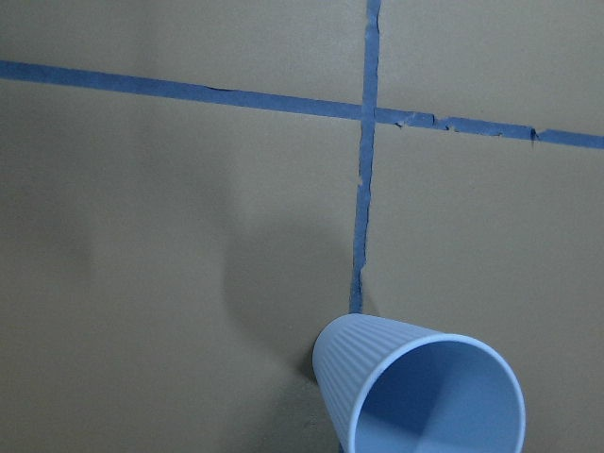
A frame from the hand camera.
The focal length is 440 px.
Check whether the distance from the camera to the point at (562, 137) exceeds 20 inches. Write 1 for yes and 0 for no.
0
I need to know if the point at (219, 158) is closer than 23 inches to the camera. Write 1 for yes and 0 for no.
1
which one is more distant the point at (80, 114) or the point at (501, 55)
The point at (501, 55).
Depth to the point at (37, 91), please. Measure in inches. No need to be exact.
10 inches.
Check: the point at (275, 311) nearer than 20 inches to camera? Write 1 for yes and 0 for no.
1
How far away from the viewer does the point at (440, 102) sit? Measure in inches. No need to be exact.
12 inches.
